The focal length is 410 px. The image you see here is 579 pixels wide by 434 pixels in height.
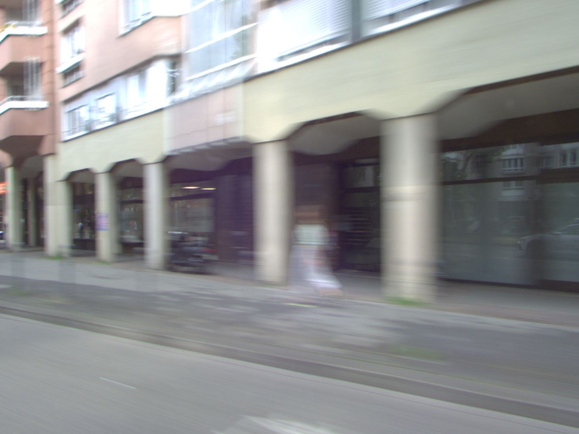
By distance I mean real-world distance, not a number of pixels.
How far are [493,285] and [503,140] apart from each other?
2929mm

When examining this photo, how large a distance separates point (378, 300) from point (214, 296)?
310cm

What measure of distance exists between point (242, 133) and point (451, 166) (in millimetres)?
6163

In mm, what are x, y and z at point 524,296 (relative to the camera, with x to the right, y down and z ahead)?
(4337, 1423, 7959)

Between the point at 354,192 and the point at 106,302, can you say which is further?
the point at 354,192

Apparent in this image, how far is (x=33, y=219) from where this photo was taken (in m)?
24.4

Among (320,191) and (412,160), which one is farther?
(320,191)

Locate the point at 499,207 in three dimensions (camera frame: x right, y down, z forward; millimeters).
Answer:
(4386, -175, 8968)

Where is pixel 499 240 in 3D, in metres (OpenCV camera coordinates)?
(4.39, 0.47, 8.98)

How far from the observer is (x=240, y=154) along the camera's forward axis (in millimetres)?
11578

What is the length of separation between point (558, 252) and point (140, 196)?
638 inches

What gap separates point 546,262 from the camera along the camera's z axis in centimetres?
844

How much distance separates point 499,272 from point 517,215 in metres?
1.19

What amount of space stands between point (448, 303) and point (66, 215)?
1477 centimetres

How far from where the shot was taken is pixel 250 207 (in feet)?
42.2

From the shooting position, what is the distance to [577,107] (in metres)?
8.01

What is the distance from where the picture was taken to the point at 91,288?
28.3ft

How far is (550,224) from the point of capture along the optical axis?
844 cm

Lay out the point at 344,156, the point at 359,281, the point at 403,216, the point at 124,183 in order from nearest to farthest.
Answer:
the point at 403,216
the point at 359,281
the point at 344,156
the point at 124,183

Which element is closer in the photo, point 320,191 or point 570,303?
point 570,303

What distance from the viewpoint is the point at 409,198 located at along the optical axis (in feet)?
23.8

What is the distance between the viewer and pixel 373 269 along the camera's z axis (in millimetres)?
11161

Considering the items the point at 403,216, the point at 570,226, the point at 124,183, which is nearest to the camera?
the point at 403,216
